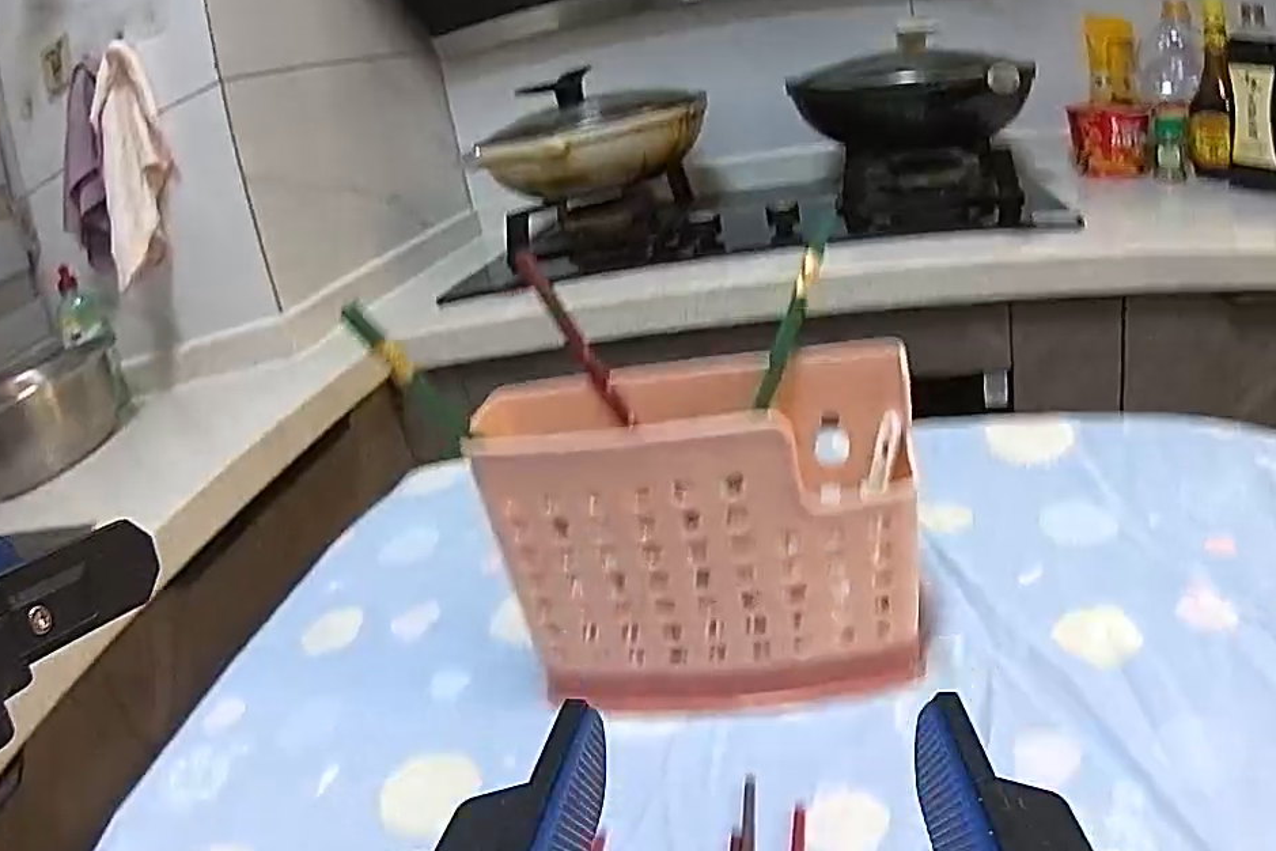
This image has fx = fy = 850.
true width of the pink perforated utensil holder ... 0.18m
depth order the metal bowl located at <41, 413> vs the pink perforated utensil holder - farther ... The metal bowl
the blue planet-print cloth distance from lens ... 0.38m
